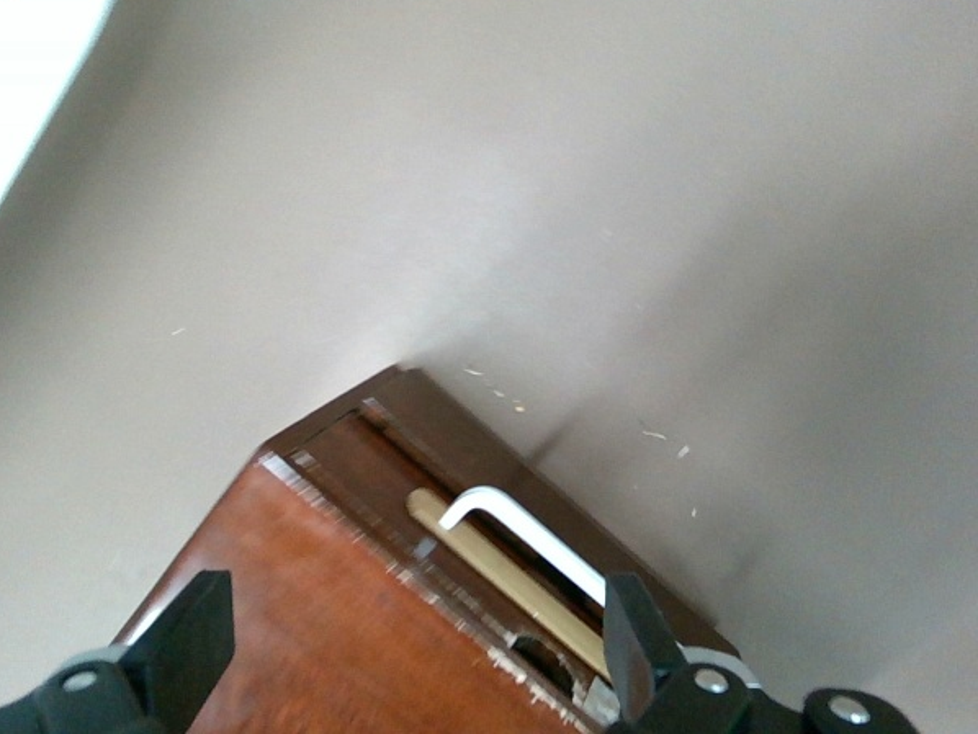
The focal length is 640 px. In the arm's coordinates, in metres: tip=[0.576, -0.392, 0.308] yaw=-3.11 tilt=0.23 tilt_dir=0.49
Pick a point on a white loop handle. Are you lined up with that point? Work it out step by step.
White loop handle: at (529, 535)
Spot straight below the gripper: (532, 352)
Gap right in the image ≈ 0.013 m
Gap up in the image ≈ -0.063 m
Image right, in the arm's axes = (cos(yaw), sin(yaw)) = (cos(-3.11), sin(-3.11)) = (-1.000, -0.032)
Image up, in the arm's axes = (-sin(yaw), cos(yaw)) = (0.032, -1.000)
Move = gap right * image right + gap up * image up = 0.013 * (-1.000, -0.032) + (-0.063) * (0.032, -1.000) = (-0.015, 0.063) m
Target = tip + move = (0.576, -0.392) + (-0.015, 0.063) = (0.561, -0.329) m
Distance to move = sqrt((-0.015)^2 + 0.063^2) = 0.065 m
Lined up (within 0.02 m)? 0.065 >= 0.02, so no
